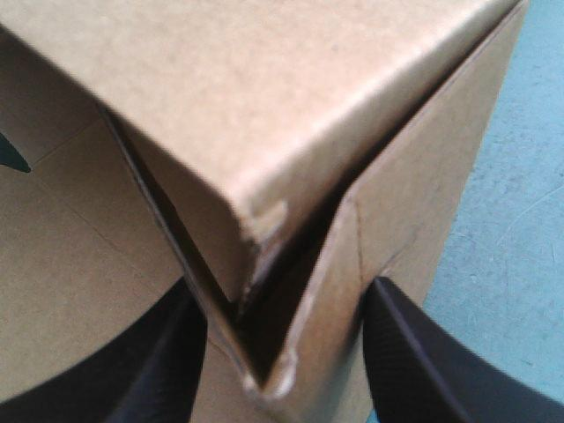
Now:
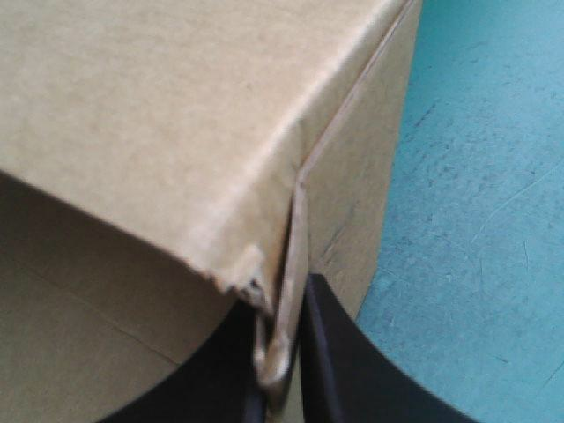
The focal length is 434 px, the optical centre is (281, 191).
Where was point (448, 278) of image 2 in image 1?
[473, 278]
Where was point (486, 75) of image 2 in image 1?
[514, 75]
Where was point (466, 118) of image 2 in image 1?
[494, 118]
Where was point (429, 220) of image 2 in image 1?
[454, 220]
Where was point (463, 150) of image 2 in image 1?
[490, 150]
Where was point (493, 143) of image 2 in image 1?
[520, 144]
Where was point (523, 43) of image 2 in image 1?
[553, 44]
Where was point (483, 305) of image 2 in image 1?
[508, 307]
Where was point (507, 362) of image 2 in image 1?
[531, 365]
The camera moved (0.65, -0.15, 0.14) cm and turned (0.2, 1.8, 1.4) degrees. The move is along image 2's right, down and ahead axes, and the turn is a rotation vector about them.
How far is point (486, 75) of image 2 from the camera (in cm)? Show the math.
Match in image 1: (514, 75)
Lens distortion: small
Without the rotation = (514, 75) rotated by (-0.2, -1.8, -1.4) degrees = (494, 73)
Shift in x = 494 - 486 = 8 px, too small to triangulate
Depth by eye: about 32.7 cm
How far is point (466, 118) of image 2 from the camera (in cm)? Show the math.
Match in image 1: (494, 118)
Lens distortion: small
Without the rotation = (494, 118) rotated by (-0.2, -1.8, -1.4) degrees = (475, 116)
Shift in x = 475 - 466 = 9 px, too small to triangulate
Depth by eye: about 30.9 cm
